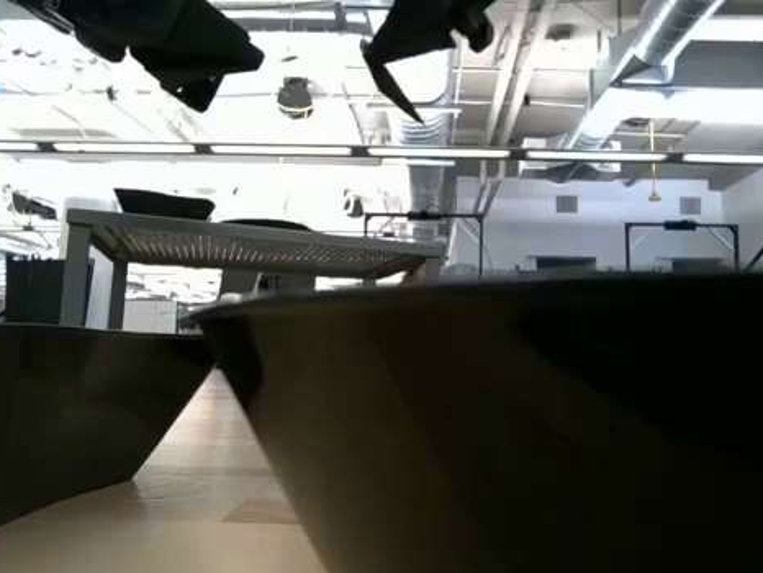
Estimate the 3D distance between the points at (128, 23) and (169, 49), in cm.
4.2
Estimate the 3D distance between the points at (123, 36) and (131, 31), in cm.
1.0
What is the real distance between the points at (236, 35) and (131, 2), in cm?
5.7
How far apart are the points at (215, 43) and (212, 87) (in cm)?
12.2
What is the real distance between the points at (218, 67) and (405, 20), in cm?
19.8
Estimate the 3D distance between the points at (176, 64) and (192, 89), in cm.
8.5
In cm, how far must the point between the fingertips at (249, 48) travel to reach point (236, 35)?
1.2
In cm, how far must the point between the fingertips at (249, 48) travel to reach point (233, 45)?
1.3
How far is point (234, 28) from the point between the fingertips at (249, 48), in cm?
1.3
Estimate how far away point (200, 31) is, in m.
0.275
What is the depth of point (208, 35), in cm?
27.6
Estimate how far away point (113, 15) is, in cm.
26.9
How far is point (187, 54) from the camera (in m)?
0.308
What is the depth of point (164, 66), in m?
0.311
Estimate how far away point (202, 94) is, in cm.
38.8
